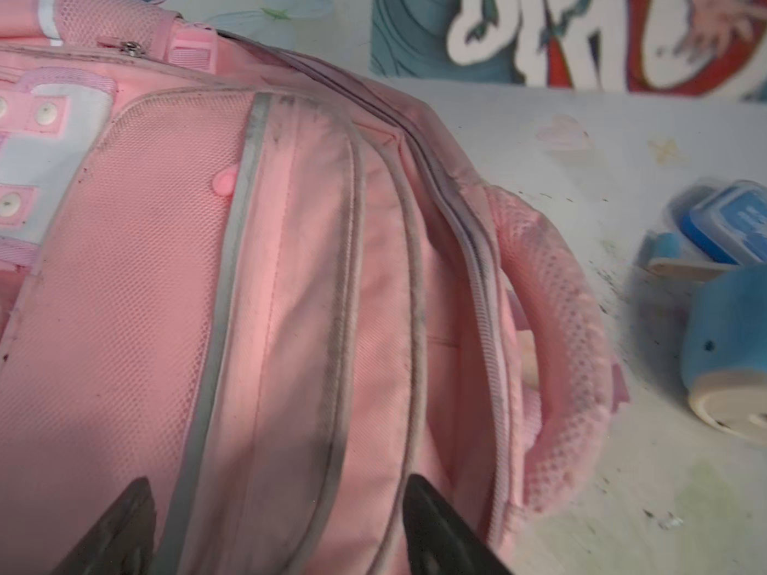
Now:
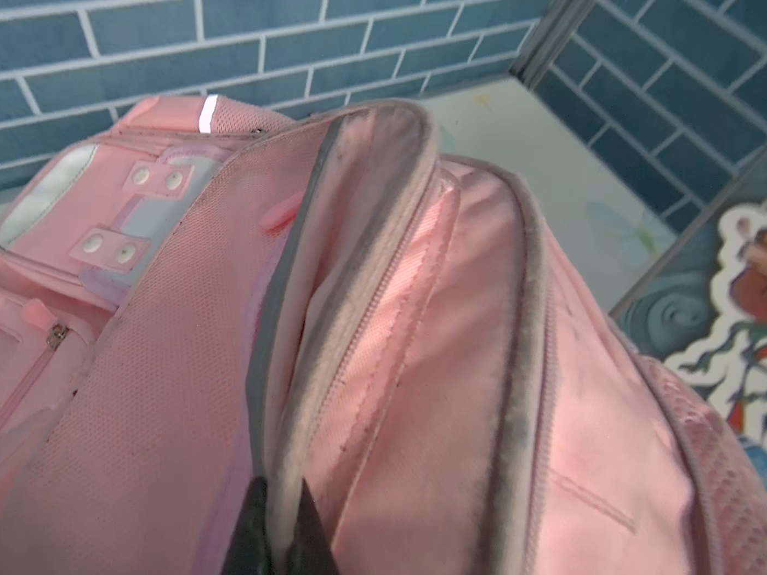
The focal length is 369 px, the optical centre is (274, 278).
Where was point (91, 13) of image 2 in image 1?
out of view
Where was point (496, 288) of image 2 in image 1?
moved
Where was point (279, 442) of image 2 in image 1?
moved
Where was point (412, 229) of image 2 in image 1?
moved
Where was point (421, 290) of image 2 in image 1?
moved
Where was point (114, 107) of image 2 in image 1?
out of view
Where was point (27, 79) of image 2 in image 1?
out of view
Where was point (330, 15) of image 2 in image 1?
out of view
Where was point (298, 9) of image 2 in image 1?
out of view
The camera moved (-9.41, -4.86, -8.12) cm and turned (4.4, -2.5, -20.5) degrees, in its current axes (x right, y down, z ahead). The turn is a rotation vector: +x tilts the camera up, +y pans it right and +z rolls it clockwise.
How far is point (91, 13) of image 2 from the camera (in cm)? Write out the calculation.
Same point in image 1: out of view, so can't triangulate
Estimated depth ≈ 28.6 cm
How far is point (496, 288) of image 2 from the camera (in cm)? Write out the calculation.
Same point in image 1: it moved, so can't triangulate
Estimated depth ≈ 10.0 cm
